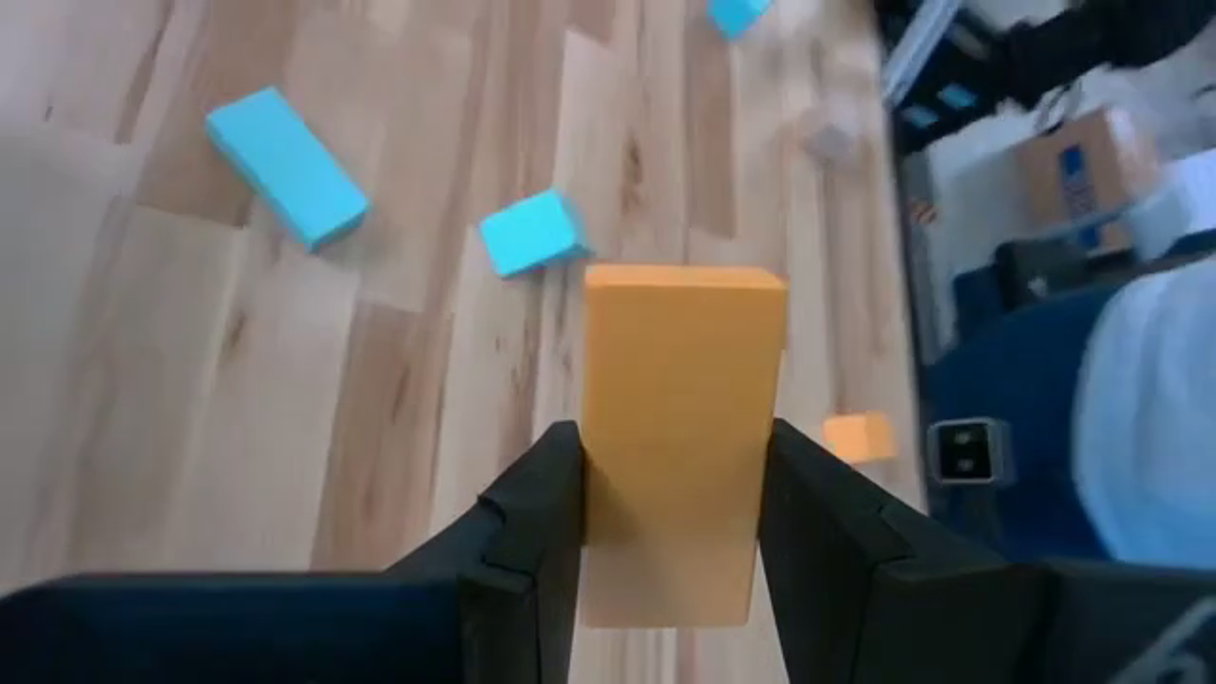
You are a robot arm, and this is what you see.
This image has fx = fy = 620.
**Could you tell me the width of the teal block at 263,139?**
Around 0.031 m.

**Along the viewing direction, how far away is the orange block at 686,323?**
Around 0.091 m.

